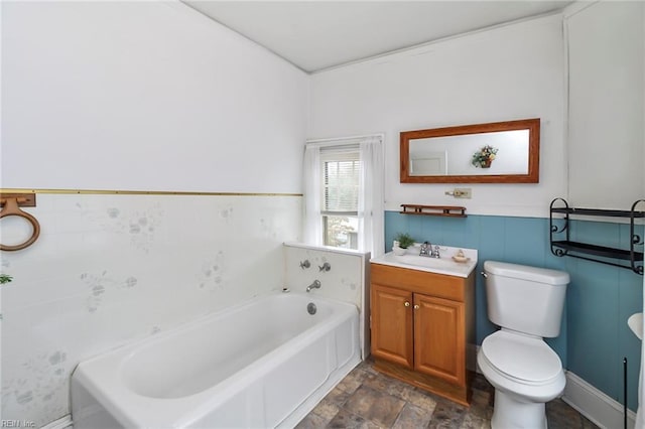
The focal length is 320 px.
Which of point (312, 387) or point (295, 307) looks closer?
point (312, 387)

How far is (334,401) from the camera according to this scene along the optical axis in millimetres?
2092

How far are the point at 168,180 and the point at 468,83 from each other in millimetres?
2332

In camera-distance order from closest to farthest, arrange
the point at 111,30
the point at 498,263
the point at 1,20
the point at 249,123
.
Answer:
the point at 1,20, the point at 111,30, the point at 498,263, the point at 249,123

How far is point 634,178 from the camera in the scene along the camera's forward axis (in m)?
1.67

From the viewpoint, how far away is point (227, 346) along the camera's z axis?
94.0 inches

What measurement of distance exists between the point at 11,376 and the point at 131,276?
0.66 m

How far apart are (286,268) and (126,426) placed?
1830 mm

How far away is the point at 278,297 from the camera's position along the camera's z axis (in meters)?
2.82

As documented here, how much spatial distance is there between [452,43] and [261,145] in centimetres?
176

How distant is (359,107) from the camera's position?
3.00 m

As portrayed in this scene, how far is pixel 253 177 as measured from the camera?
2.72 metres

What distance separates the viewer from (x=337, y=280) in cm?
271

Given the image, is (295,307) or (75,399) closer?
(75,399)

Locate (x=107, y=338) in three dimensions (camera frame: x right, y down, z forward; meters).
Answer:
(-1.25, 0.72, 1.83)

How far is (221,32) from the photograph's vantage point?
2.40 m

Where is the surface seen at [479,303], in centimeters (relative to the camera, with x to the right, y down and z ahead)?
(122, 69, 246)

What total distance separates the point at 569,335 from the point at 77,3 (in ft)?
11.8

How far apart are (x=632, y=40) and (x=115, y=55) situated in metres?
2.85

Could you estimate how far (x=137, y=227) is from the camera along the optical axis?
1.95 meters

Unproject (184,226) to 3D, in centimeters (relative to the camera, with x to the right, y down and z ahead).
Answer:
(-96, 8, 220)

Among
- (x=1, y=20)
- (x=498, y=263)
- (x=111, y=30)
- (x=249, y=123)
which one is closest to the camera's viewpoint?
(x=1, y=20)

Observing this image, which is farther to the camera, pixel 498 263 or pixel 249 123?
pixel 249 123
